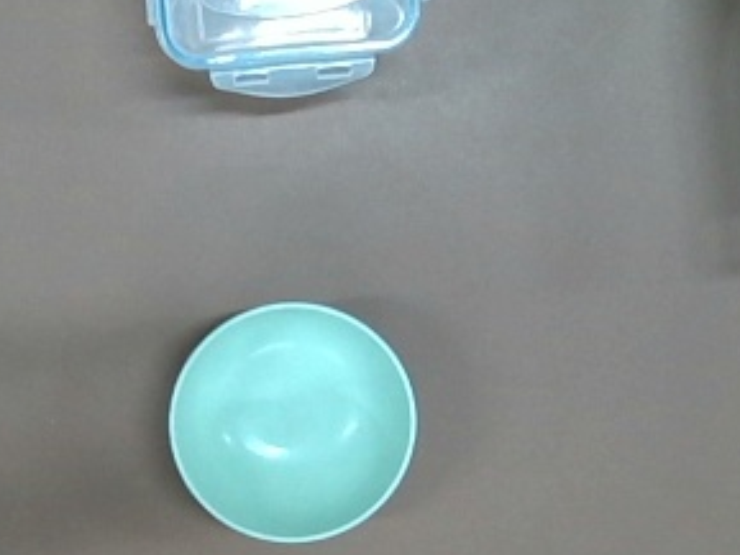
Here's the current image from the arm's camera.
Work out how far the green bowl located at (295,423) is from the camera's viewpoint. (Use 'absent' if it's out of view.)
The camera is 58.7 cm from the green bowl located at (295,423).

